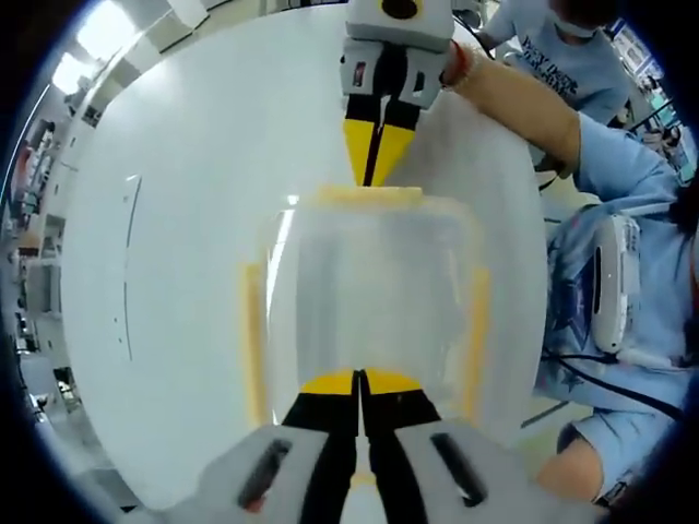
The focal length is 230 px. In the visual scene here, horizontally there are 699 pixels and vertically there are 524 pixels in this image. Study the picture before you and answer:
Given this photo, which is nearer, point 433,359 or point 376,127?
point 376,127

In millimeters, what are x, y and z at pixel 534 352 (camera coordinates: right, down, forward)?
(198, 102, 185)

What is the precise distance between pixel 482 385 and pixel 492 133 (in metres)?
0.28

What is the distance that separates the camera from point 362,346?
195 mm

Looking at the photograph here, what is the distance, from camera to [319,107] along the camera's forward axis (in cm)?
22.2

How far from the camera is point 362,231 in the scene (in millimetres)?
205

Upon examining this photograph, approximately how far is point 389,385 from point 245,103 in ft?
1.12

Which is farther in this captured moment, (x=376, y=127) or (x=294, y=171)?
(x=294, y=171)

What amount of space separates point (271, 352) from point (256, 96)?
0.31 meters

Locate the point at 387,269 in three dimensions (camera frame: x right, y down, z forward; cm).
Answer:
(2.7, 0.8, 20.1)

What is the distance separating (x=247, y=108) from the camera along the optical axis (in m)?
0.23

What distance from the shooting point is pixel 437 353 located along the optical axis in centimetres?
19.1

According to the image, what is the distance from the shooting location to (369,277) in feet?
0.66

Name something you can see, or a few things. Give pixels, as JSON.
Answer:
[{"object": "clear storage box", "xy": [366, 317]}]

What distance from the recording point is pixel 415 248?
0.662ft

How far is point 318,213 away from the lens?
0.21 metres

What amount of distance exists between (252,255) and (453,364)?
0.717 ft
